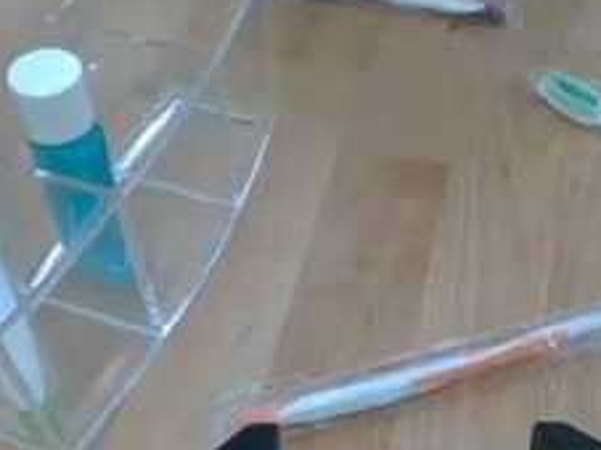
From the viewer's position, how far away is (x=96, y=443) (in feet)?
0.948

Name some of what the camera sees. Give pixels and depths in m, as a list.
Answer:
- orange-handled brush [488,358]: 0.295 m

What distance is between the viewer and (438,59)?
412mm

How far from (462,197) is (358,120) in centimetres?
6.3

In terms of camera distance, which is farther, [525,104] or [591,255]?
[525,104]

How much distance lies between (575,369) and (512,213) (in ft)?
0.246

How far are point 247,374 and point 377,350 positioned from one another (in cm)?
4.8

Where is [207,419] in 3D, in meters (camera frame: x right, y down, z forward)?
(-0.032, 0.067, 0.292)

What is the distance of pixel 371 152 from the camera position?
374 millimetres

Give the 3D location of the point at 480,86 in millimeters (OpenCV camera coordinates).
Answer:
(83, -63, 399)

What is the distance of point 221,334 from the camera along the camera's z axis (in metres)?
0.316

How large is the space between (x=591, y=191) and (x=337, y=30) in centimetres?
15.1

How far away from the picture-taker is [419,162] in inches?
14.52

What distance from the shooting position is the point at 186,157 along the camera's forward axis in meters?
0.378

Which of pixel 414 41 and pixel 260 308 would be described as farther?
pixel 414 41

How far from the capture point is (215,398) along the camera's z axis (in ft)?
0.977

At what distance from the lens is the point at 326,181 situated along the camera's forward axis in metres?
0.364

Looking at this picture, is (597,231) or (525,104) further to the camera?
(525,104)
